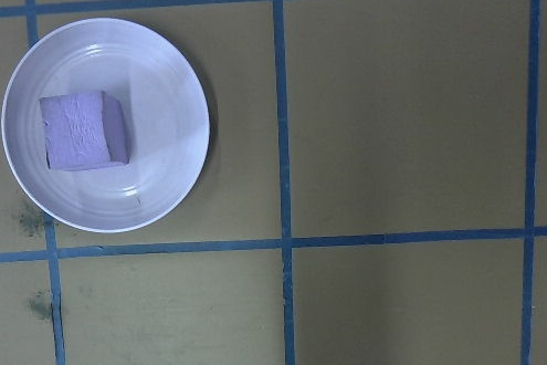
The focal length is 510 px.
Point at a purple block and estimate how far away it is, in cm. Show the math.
Pixel: (83, 124)
Opposite edges: (45, 136), (123, 125)
Apparent size = √((123 − 45)² + (136 − 125)²) = 79 px
Physical size ≈ 7.3 cm
Distance from the camera = focal length × physical size / apparent size = 510 × 7.3 / 79 = 47.1 cm
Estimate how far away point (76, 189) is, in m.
0.512
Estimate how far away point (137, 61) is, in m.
0.497
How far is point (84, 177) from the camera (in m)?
0.513
